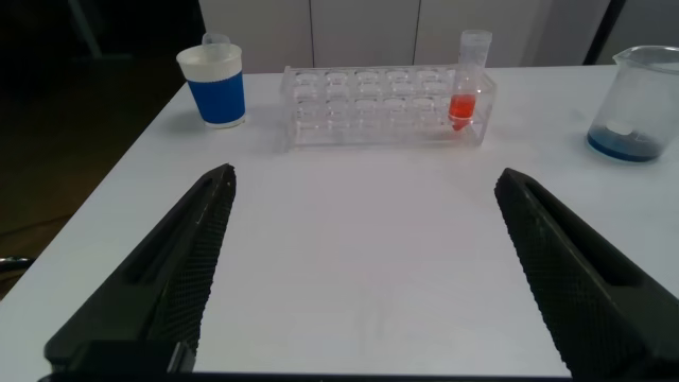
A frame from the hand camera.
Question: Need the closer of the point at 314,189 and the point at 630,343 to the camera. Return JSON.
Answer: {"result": "point at 630,343"}

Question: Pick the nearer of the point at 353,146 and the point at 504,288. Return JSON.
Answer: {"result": "point at 504,288"}

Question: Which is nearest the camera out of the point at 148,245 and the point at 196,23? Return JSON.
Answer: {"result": "point at 148,245"}

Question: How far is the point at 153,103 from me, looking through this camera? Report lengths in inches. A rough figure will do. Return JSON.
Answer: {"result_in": 88}

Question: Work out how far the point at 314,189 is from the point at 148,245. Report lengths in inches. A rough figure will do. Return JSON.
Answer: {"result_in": 11}

